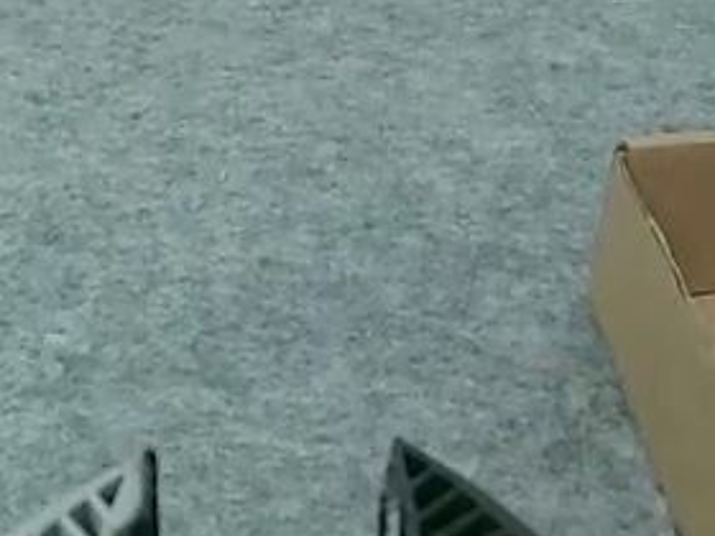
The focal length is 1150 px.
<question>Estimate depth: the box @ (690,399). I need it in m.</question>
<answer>Somewhere near 0.251 m.</answer>
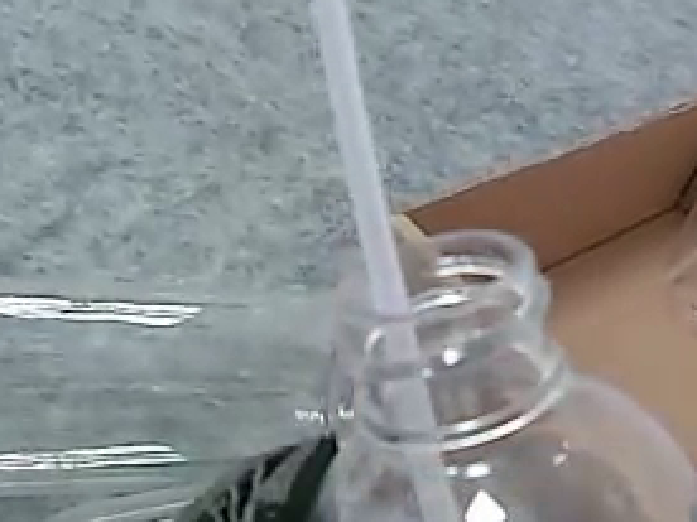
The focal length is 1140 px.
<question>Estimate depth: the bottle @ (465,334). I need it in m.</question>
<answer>Somewhere near 0.118 m.</answer>
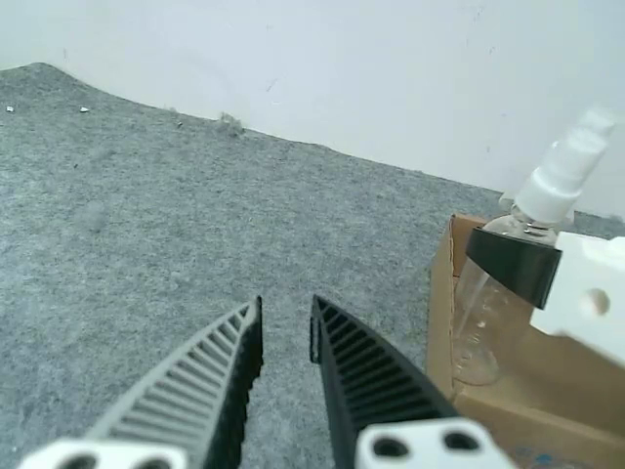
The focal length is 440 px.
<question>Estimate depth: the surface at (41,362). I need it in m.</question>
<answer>Somewhere near 0.230 m.</answer>
